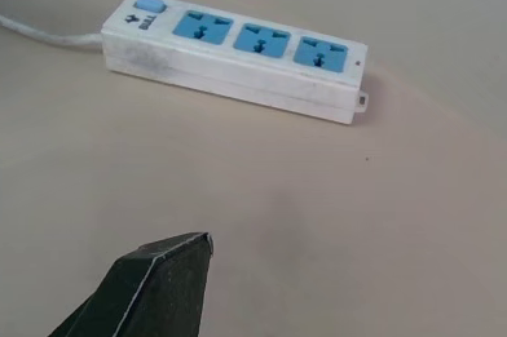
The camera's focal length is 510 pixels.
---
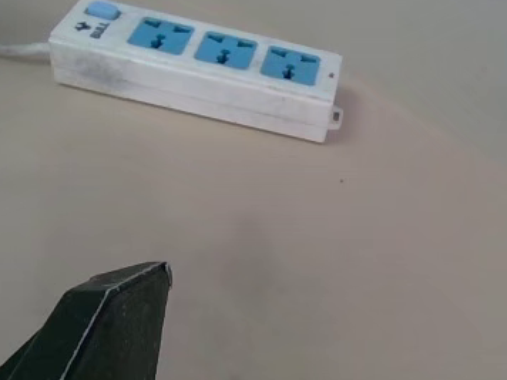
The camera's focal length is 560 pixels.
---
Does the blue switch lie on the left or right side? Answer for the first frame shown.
left
